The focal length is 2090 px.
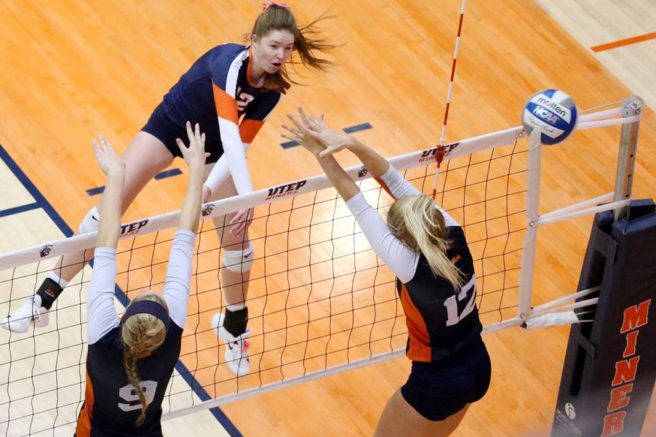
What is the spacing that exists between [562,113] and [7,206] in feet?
18.1

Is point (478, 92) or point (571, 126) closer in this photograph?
point (571, 126)

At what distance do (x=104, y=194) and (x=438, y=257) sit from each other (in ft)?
4.41

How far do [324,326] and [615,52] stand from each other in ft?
18.5

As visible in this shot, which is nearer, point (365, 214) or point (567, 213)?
point (365, 214)

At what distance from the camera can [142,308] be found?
756 cm

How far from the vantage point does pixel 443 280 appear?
8422 mm

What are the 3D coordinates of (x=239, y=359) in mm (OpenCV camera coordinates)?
(-520, 822, 12211)

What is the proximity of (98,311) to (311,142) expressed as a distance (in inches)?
57.6

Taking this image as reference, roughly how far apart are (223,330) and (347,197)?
3765 millimetres

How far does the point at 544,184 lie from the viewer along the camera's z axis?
1512cm

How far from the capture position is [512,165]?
50.4 ft

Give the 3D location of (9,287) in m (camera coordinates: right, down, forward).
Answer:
(-1.96, 0.43, 12.83)

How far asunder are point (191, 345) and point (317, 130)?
3.99 m

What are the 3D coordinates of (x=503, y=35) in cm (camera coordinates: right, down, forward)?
(148, -154, 1761)

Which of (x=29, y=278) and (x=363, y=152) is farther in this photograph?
(x=29, y=278)

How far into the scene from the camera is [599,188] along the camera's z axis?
1513 centimetres

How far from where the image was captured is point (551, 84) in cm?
1673

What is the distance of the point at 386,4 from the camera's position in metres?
17.9

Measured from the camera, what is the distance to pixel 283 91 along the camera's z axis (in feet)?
36.0

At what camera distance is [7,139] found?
1481 centimetres

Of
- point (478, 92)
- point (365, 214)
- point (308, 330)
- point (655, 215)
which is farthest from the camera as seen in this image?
point (478, 92)

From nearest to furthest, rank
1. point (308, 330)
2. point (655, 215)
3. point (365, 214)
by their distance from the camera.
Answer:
point (365, 214), point (655, 215), point (308, 330)
